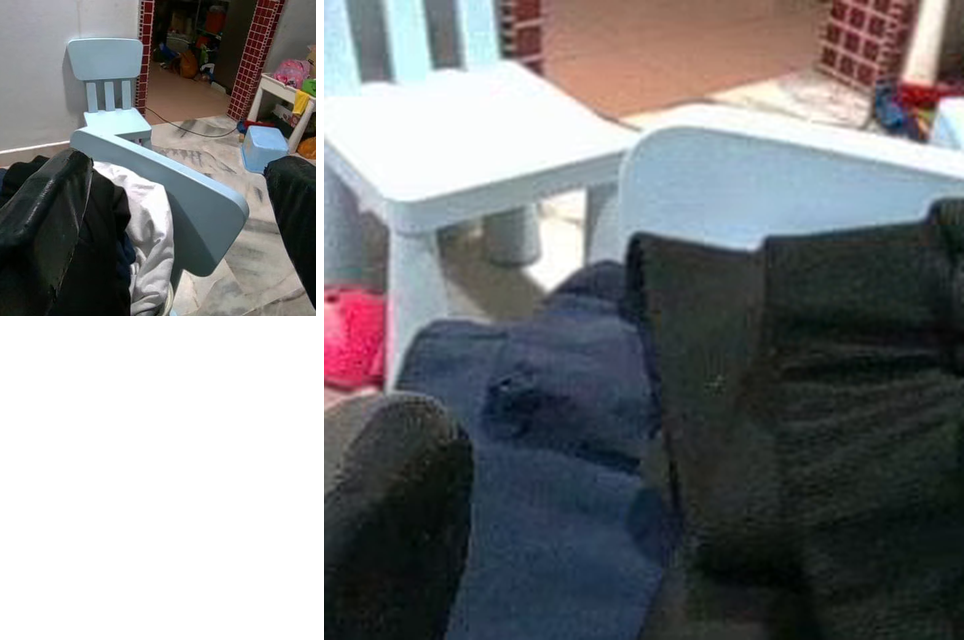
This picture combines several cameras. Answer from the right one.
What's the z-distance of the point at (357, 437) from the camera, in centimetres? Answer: Around 8.7 centimetres.
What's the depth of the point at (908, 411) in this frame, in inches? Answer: Looks like 11.0 inches.
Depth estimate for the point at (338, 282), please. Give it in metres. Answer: The camera is 1.392 metres from the point at (338, 282).
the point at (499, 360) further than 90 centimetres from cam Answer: No.
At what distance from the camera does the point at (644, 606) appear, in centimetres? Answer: Roughly 30.8 centimetres from the viewpoint.
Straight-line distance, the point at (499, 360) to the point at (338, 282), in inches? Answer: Close to 42.2 inches.
